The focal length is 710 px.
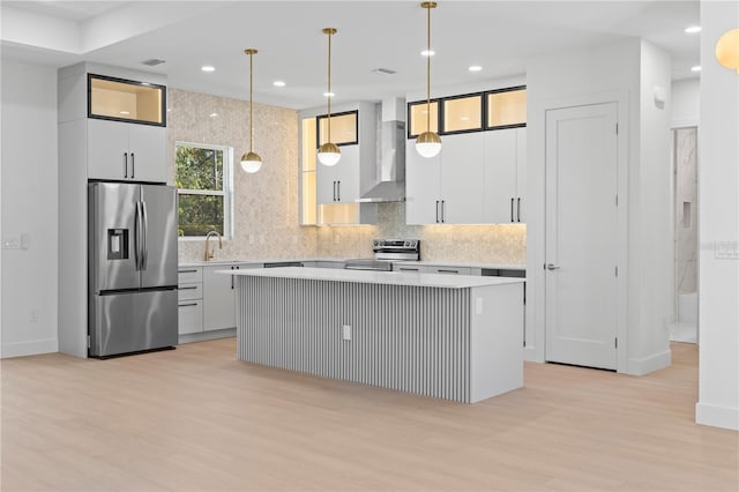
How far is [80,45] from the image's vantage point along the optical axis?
255 inches

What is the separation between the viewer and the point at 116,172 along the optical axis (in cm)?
695

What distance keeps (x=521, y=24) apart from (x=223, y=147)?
4247 mm

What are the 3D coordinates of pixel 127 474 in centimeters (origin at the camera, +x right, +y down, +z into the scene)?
(-120, 113, 350)

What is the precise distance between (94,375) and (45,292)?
5.07 ft

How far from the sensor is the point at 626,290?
19.7 ft

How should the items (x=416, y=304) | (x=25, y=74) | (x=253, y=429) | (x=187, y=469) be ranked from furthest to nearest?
(x=25, y=74) > (x=416, y=304) > (x=253, y=429) > (x=187, y=469)

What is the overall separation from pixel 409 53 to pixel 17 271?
427 centimetres

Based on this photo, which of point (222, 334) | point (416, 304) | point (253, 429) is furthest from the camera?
point (222, 334)

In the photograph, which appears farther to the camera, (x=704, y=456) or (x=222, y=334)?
(x=222, y=334)

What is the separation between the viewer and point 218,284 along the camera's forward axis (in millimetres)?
7906

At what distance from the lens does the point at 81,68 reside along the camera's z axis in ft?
22.2

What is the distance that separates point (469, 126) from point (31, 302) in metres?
4.83

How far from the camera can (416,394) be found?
17.1ft

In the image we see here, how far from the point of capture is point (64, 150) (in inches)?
275

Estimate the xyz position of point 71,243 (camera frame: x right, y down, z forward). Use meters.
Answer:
(-2.93, -0.03, 6.93)

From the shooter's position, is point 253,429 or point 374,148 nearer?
point 253,429

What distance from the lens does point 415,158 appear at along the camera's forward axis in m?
8.16

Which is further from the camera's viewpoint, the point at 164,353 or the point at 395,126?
the point at 395,126

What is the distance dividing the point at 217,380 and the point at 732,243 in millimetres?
3897

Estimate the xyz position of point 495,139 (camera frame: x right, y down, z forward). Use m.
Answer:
(1.33, -1.12, 7.41)

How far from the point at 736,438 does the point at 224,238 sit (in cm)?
606

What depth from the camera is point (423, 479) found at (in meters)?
3.39
